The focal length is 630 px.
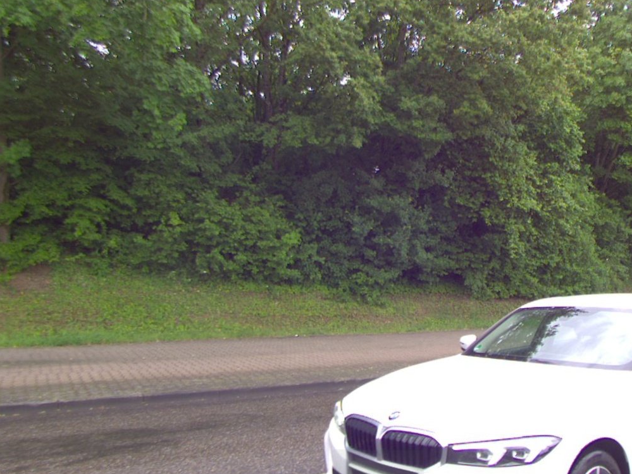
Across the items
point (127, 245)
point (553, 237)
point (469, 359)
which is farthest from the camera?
point (553, 237)

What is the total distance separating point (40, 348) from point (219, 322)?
4679 millimetres

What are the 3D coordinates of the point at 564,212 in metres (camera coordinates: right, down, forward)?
(8.58, -0.83, 21.00)

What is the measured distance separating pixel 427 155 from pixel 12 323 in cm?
1093

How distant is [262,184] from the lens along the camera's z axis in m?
20.5

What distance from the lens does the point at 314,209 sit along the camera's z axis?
1958 cm

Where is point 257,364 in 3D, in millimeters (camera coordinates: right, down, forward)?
(-982, 2114, 10878)

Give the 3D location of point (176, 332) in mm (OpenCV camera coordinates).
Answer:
(-3221, 2174, 15063)

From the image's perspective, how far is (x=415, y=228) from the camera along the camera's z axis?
20.4 m

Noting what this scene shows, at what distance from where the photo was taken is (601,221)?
25.5 meters

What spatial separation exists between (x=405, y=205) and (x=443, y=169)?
1955mm

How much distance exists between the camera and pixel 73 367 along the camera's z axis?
10.3 metres

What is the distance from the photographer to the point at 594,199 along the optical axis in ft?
79.4

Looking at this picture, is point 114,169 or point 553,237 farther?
point 553,237

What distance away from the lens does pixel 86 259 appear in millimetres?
17119

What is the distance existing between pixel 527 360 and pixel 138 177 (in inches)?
573

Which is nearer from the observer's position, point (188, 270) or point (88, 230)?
point (88, 230)

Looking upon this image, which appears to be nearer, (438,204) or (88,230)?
(88,230)

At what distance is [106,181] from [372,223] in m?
7.30

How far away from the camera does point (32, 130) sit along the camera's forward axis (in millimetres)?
15897

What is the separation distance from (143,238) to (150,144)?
16.2 feet

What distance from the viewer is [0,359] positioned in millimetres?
11079

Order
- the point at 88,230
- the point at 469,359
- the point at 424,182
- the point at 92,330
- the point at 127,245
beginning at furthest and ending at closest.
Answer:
the point at 424,182 > the point at 127,245 > the point at 88,230 > the point at 92,330 > the point at 469,359
